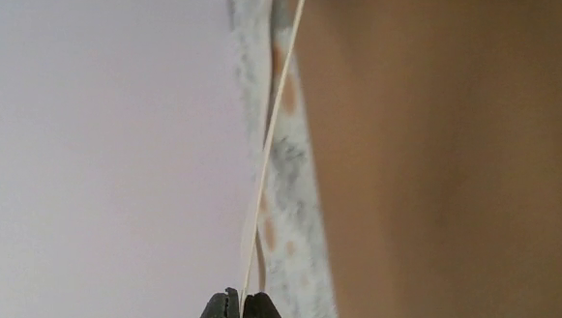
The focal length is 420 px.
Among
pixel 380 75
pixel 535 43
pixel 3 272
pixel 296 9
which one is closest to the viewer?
pixel 535 43

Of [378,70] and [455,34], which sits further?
[378,70]

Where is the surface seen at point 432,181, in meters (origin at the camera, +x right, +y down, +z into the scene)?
(0.075, 0.011, 0.218)

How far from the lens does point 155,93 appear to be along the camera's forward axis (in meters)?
0.516

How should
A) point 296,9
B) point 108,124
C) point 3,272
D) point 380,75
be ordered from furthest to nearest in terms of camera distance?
point 108,124 > point 3,272 > point 296,9 > point 380,75

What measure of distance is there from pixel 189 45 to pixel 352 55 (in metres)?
0.326

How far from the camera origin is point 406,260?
0.244m

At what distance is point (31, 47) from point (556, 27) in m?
0.514

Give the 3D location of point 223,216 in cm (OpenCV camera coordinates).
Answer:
(-7.2, 7.1, 51.7)

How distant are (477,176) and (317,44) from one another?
17.1 centimetres

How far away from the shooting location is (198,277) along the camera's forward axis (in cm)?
49.1

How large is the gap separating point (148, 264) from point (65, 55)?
10.75 inches

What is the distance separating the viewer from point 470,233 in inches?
7.77

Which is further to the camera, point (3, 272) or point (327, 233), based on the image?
point (3, 272)

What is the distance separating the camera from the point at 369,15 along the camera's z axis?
10.07 inches

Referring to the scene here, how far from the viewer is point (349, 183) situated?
0.297m

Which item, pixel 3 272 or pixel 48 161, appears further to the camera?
pixel 48 161

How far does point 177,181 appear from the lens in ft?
1.657

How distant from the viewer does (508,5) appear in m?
0.170

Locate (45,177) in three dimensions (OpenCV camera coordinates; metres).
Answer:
(-0.269, 0.021, 0.451)

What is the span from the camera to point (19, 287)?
42.0 cm

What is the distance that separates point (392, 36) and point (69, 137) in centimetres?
38.9

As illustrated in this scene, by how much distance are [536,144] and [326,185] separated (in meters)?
0.179
